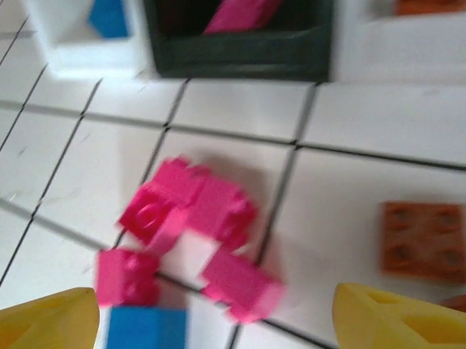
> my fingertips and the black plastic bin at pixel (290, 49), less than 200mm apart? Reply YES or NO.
YES
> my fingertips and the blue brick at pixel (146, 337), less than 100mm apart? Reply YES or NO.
YES
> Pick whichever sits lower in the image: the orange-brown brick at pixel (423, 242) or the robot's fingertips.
the robot's fingertips
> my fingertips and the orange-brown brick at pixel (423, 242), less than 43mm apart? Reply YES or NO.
NO
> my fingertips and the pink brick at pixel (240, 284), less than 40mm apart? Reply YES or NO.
NO
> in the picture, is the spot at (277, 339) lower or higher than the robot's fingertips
lower
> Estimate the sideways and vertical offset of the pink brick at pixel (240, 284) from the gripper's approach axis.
right by 13mm; down by 33mm
